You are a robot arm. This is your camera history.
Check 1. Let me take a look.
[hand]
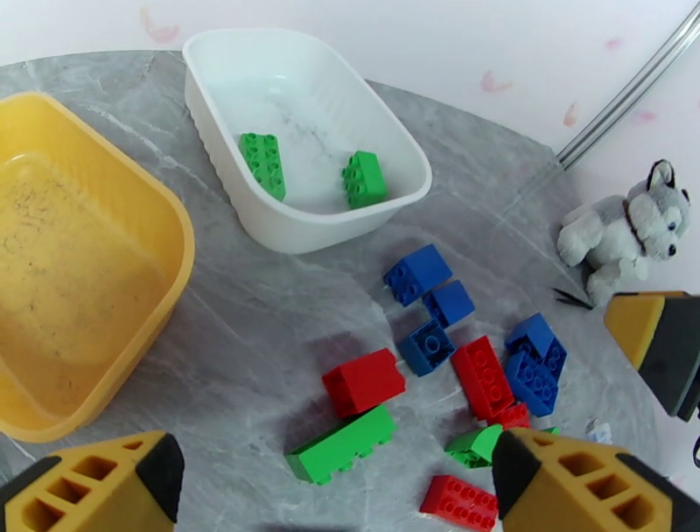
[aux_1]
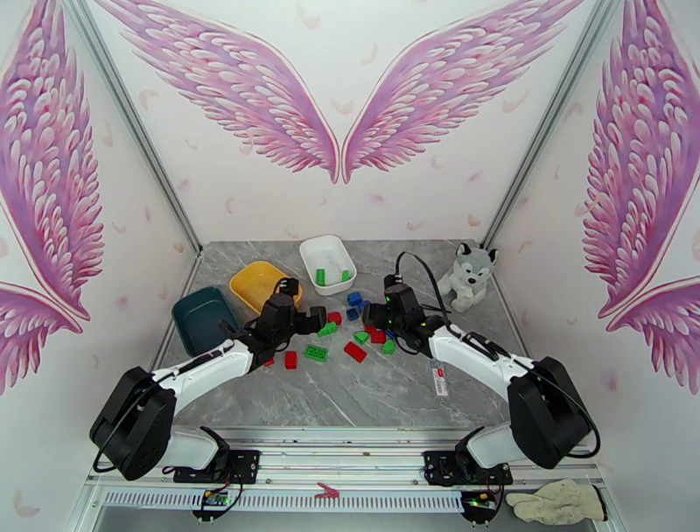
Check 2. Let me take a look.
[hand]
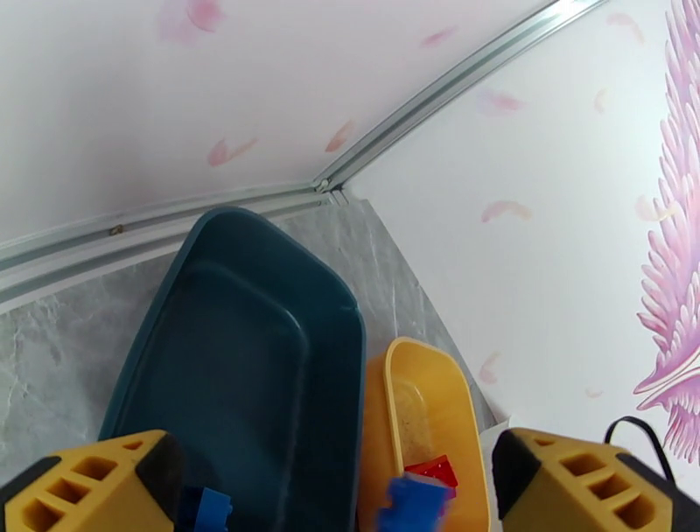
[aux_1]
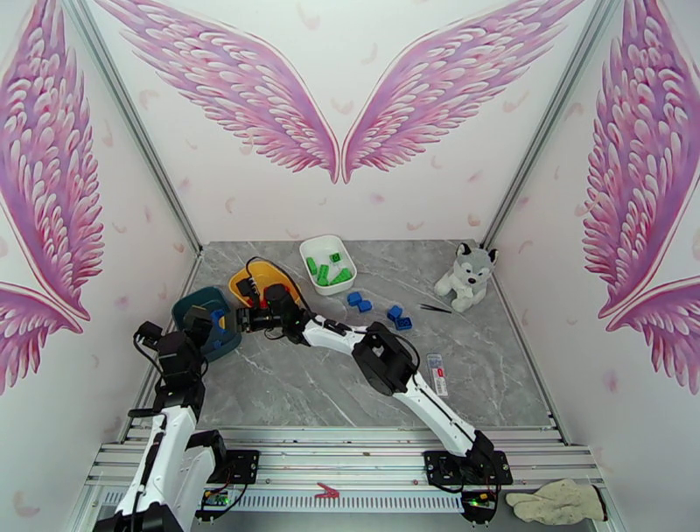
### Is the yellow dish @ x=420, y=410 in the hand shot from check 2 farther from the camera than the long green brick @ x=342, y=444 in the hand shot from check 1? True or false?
true

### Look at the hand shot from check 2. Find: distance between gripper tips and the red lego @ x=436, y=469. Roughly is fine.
269 millimetres

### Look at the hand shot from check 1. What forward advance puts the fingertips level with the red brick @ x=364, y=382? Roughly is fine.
106 millimetres

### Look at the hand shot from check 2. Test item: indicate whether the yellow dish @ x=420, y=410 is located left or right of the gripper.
right

